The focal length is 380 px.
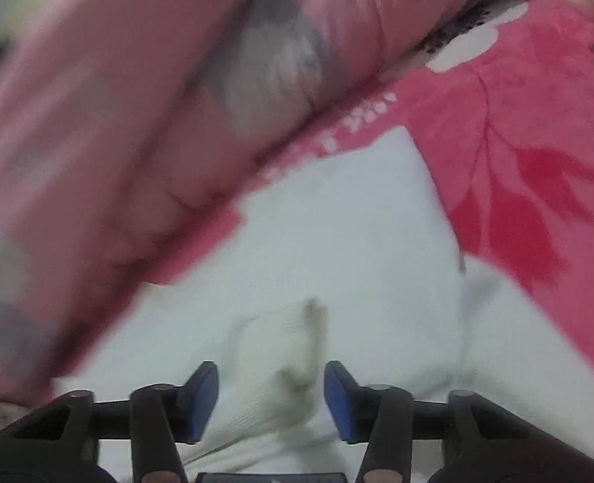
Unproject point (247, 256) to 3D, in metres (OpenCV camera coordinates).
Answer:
(-0.042, 0.012, 0.318)

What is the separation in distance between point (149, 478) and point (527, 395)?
5.18 inches

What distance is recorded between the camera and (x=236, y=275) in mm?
308

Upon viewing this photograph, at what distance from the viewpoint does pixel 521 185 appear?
19.4 centimetres

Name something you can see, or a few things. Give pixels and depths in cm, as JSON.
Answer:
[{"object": "white garment", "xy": [342, 241], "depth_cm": 24.1}, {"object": "red flowered bedspread", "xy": [546, 144], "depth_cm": 19.7}]

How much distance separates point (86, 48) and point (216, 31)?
0.436ft

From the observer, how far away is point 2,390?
0.45m

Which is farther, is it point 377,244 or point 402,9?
point 402,9

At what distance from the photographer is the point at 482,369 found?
13.6 centimetres

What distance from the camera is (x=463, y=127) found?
257 mm

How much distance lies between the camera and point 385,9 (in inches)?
12.78

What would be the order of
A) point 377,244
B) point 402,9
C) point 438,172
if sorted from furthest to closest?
point 402,9 > point 438,172 > point 377,244

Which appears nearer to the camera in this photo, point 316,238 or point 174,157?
point 316,238

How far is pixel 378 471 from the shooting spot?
57 millimetres

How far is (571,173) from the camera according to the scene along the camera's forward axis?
174mm

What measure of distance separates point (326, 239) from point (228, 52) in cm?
24.1

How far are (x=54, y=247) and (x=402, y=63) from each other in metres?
0.45

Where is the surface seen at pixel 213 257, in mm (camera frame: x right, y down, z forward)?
(-83, 15, 369)
